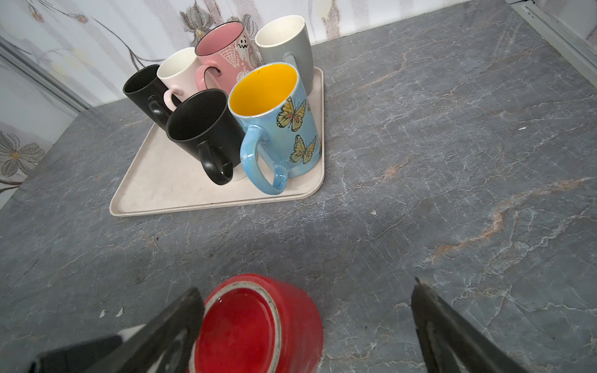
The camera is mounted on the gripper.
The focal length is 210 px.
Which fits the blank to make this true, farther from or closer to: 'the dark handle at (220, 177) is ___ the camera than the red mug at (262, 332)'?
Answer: farther from
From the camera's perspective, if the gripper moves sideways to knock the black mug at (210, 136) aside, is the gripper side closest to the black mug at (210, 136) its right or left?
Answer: left
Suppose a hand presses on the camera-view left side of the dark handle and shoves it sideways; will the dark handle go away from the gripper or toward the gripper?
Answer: toward the gripper
